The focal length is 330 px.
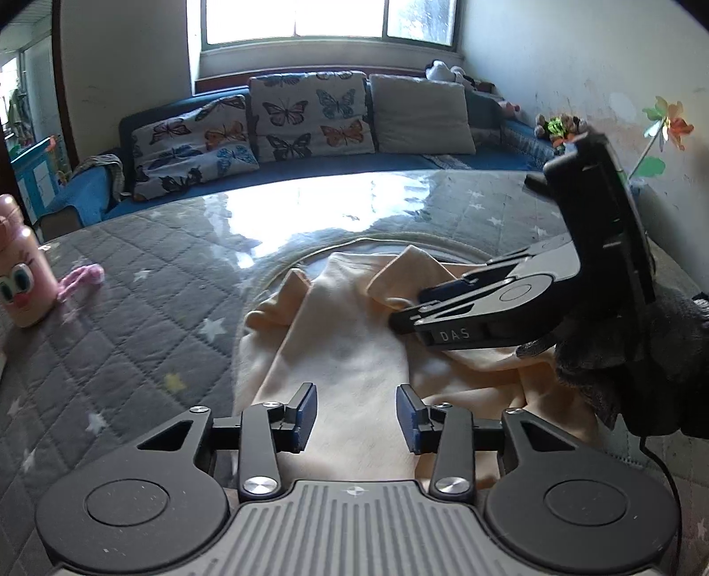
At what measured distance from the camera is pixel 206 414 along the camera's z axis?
3.50 inches

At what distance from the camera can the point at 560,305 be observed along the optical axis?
0.130m

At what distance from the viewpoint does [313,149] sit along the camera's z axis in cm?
149.5

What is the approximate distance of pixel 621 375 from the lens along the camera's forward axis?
0.422ft

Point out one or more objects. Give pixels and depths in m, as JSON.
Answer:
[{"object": "grey quilted table", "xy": [132, 319], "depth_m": 0.266}, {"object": "cream garment", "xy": [354, 346], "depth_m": 0.246}]

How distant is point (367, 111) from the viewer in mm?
1540

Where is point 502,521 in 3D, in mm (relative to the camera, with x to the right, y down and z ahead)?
(26, 38, 47)

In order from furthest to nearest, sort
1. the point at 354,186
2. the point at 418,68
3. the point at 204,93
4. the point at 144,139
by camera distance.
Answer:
1. the point at 418,68
2. the point at 204,93
3. the point at 144,139
4. the point at 354,186

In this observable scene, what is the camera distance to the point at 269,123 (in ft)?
4.605

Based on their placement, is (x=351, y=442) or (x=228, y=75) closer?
(x=351, y=442)

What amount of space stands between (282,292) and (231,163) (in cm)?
134.1

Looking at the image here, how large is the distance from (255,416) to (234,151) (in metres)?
1.575

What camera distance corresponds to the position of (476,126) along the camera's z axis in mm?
1756

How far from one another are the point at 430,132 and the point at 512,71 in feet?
3.336

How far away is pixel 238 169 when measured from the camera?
52.33 inches

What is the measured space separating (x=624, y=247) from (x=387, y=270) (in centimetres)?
19.5

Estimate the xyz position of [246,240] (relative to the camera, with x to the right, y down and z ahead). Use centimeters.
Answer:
(-12.9, -8.2, 36.4)

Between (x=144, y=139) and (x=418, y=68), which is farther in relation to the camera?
(x=418, y=68)
